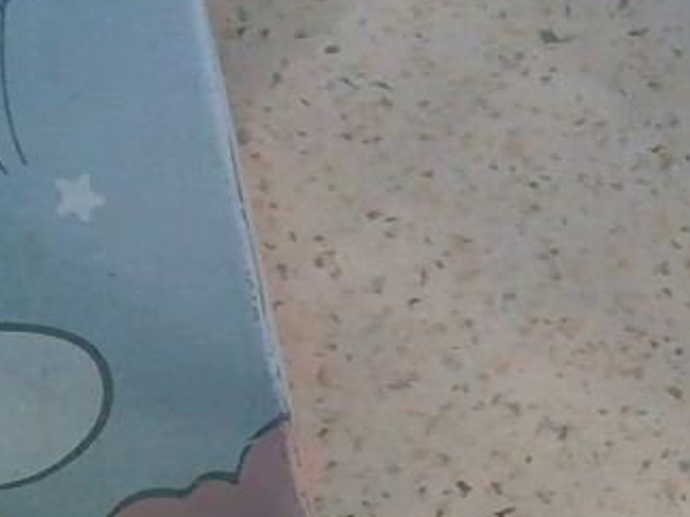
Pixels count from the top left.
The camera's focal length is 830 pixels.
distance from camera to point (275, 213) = 178 millimetres
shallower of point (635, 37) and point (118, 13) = point (118, 13)
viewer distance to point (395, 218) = 179 millimetres
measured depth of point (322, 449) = 173 millimetres
